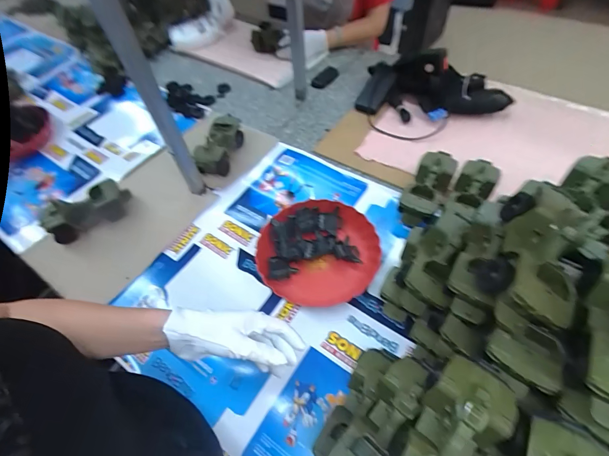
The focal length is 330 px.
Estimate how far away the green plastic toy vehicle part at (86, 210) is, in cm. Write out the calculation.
Endpoints: (44, 229), (127, 189)
Real size ≈ 21.3 cm
Apparent size = sqrt((127 - 44)^2 + (229 - 189)^2) = 92 px
Depth = focal length * real size / apparent size = 330 * 21.3 / 92 = 76.4 cm
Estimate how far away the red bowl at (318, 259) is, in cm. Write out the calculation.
Endpoints: (255, 253), (381, 253)
Real size ≈ 25.9 cm
Apparent size = 381 - 255 = 126 px
Depth = focal length * real size / apparent size = 330 * 25.9 / 126 = 67.8 cm
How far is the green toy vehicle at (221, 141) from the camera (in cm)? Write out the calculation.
Endpoints: (232, 115), (202, 174)
Real size ≈ 17.3 cm
Apparent size = sqrt((232 - 202)^2 + (174 - 115)^2) = 66 px
Depth = focal length * real size / apparent size = 330 * 17.3 / 66 = 86.5 cm
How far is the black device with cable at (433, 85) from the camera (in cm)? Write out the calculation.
Endpoints: (354, 106), (503, 91)
Real size ≈ 42.1 cm
Apparent size = sqrt((503 - 354)^2 + (106 - 91)^2) = 150 px
Depth = focal length * real size / apparent size = 330 * 42.1 / 150 = 92.6 cm
